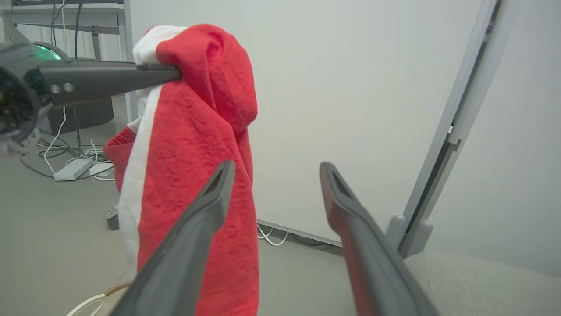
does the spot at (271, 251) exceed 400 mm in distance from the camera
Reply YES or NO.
YES
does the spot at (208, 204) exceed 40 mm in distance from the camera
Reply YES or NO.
YES
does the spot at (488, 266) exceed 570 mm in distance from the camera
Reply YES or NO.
NO
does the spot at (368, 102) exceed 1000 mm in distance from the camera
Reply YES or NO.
NO
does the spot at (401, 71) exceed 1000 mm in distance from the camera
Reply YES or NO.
NO
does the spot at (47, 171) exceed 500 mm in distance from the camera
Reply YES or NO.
YES
